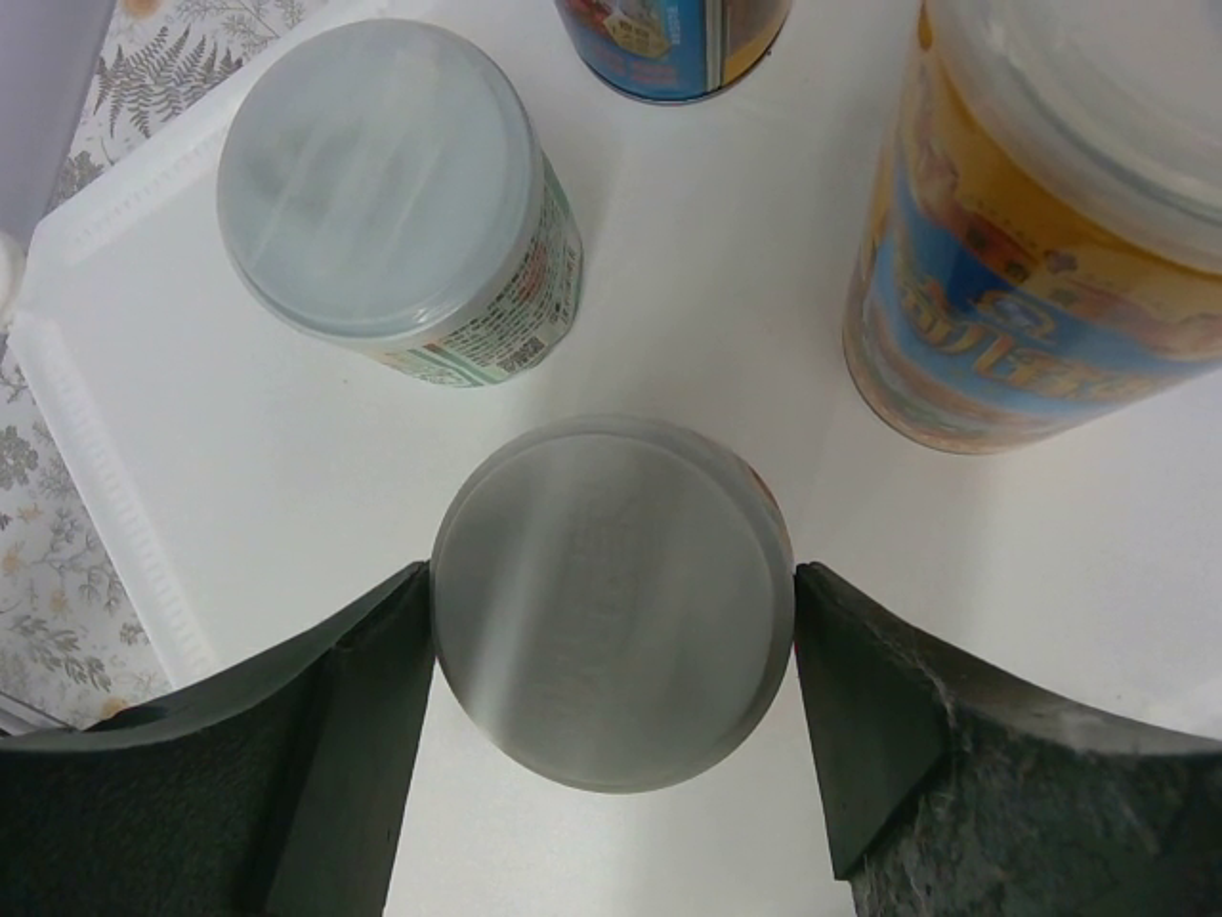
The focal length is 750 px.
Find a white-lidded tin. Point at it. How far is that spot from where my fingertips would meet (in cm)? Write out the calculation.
Where the fingertips would meet: at (614, 560), depth: about 14.9 cm
White-lidded tin: at (392, 209), depth: about 14.6 cm
Forward = object depth - fingertip depth = 14.6 - 14.9 = -0.3 cm
Right of the fingertips: about -4.4 cm
Down from the fingertips: about -6.9 cm
Straight-line distance = sqrt(forward^2 + right^2 + down^2) = sqrt((-0.3)^2 + (-4.4)^2 + (-6.9)^2) = 8.2 cm
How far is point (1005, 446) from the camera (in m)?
0.172
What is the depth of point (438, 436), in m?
0.214
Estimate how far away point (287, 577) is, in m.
0.217
